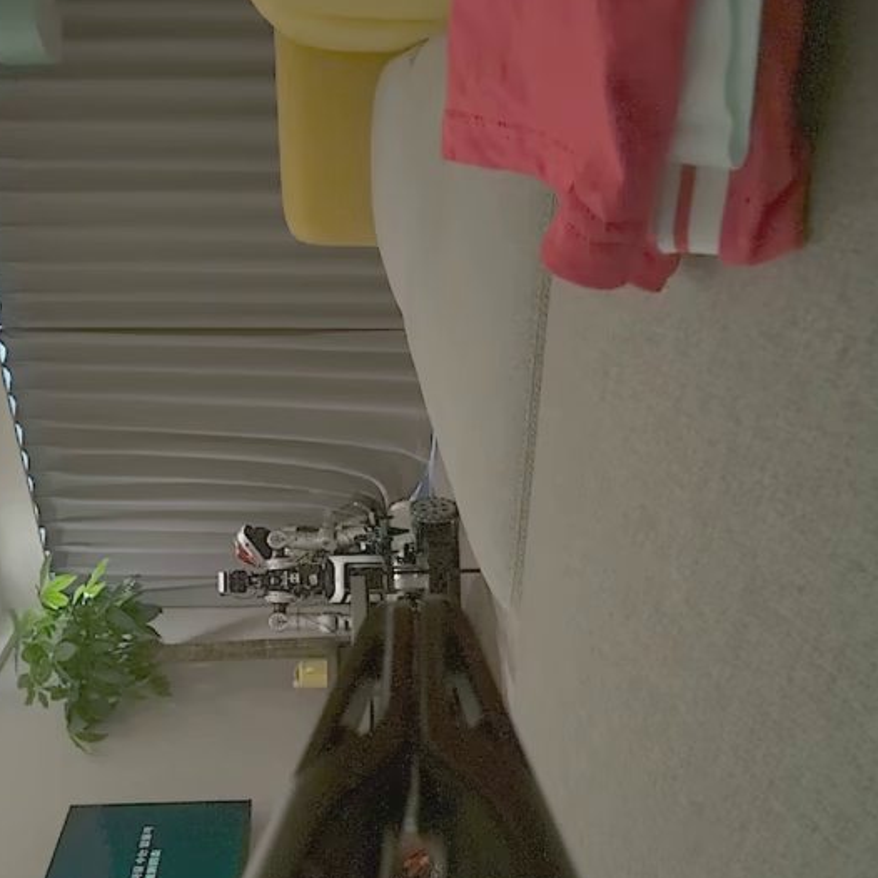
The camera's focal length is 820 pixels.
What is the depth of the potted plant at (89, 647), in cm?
378.8
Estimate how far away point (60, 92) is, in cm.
335.5
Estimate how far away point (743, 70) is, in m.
0.168
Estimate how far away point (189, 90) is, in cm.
337.7
